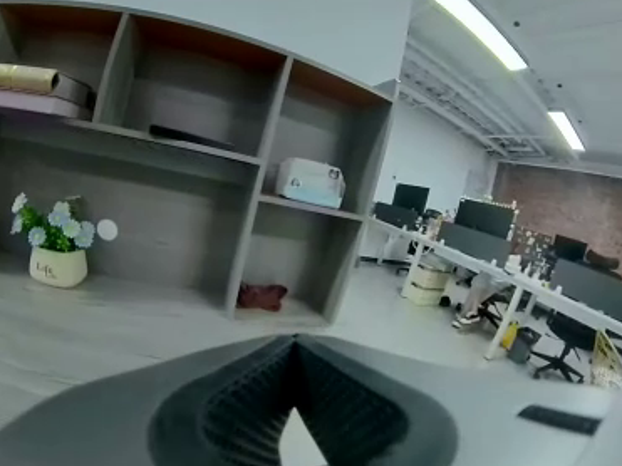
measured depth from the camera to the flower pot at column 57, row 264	39.1 cm
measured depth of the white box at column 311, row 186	51.7 cm
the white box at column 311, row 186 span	14.8 cm
